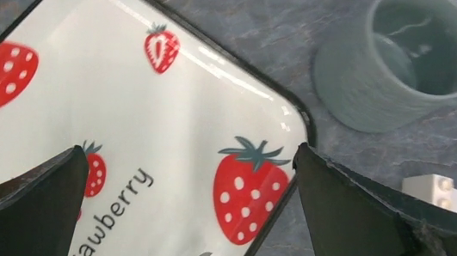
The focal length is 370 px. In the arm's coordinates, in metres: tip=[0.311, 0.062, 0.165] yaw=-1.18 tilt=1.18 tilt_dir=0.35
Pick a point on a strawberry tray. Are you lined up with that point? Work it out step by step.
Strawberry tray: pixel (101, 76)
Where the gripper would land, going straight down: (172, 188)
Offset right in the image ≈ -0.062 m
Offset up in the image ≈ 0.093 m
Image right, in the arm's axes = (cos(yaw), sin(yaw)) = (cos(-1.18), sin(-1.18)) = (0.381, -0.925)
Image up, in the arm's axes = (-sin(yaw), cos(yaw)) = (0.925, 0.381)
Move = offset right · image right + offset up · image up = -0.062 · (0.381, -0.925) + 0.093 · (0.925, 0.381) = (0.062, 0.093) m
New position = tip + move = (0.311, 0.062) + (0.062, 0.093) = (0.373, 0.155) m
Distance to move = √(0.062² + 0.093²) = 0.112 m
Lined up (within 0.02 m)? 0.112 ≥ 0.02, so no
